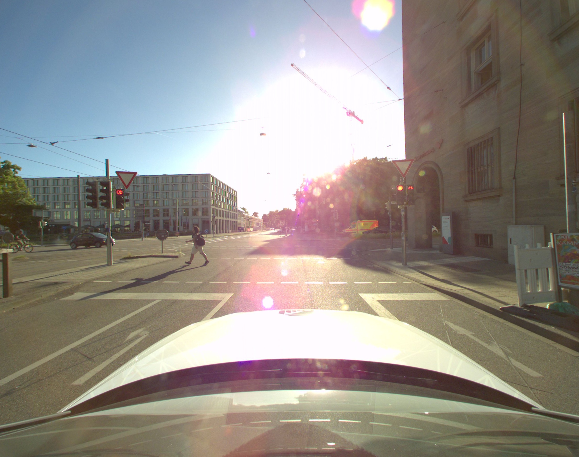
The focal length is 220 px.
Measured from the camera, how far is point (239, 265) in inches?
355

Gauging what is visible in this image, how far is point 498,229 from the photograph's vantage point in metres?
7.99

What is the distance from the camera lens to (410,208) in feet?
46.2

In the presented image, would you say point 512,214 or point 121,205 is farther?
point 121,205

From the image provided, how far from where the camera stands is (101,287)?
582cm

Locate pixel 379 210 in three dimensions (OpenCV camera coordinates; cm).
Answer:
(1693, -326, 4271)

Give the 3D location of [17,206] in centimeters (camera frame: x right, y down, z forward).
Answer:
(-4695, -349, 3684)

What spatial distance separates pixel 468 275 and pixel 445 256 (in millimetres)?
3568

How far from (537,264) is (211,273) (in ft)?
26.4

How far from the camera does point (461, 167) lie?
31.7 feet

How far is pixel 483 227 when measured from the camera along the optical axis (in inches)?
337

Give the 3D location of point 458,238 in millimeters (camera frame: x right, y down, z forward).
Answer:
(7564, 529, 9939)

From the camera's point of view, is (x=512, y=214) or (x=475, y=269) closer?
(x=475, y=269)

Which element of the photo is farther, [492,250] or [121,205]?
[121,205]

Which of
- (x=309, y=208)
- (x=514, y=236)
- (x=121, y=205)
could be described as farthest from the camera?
(x=309, y=208)

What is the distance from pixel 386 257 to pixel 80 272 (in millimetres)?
12615

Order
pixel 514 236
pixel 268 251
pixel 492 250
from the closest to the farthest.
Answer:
1. pixel 514 236
2. pixel 492 250
3. pixel 268 251

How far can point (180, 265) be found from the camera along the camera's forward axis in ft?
29.9

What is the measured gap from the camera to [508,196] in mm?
7577

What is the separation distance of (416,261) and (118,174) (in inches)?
512

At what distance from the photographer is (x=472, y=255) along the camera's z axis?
902 cm

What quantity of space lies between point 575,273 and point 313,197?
4417 cm

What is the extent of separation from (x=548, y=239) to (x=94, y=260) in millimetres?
17115
